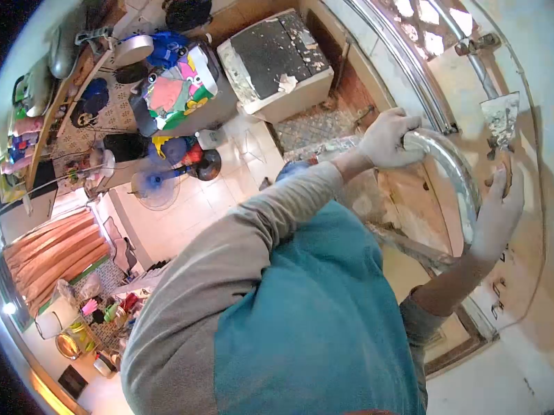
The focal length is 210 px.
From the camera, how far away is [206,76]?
1.050m

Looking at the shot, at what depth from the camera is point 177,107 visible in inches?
43.70

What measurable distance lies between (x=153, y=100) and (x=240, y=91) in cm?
62.5

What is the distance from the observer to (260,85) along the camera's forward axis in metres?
1.047

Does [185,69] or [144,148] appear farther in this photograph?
[144,148]

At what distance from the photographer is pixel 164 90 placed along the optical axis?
42.05 inches

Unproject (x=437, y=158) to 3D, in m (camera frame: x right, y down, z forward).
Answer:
(0.198, -0.062, 0.204)

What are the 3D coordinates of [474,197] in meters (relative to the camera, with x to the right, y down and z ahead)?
(0.235, -0.012, 0.174)

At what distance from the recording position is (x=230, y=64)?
1.044m

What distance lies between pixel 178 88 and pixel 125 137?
2.511 ft

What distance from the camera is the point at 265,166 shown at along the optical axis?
1.953 meters

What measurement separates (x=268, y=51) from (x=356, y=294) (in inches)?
49.06

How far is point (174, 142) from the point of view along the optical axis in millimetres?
1660

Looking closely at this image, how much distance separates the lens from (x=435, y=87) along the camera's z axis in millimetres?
473

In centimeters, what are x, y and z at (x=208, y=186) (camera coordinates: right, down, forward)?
(-74.6, -22.2, 223.5)

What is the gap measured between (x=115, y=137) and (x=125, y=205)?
4.004 feet

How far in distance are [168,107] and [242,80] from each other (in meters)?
0.501

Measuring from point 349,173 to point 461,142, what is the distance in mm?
529

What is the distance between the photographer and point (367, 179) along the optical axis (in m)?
0.670
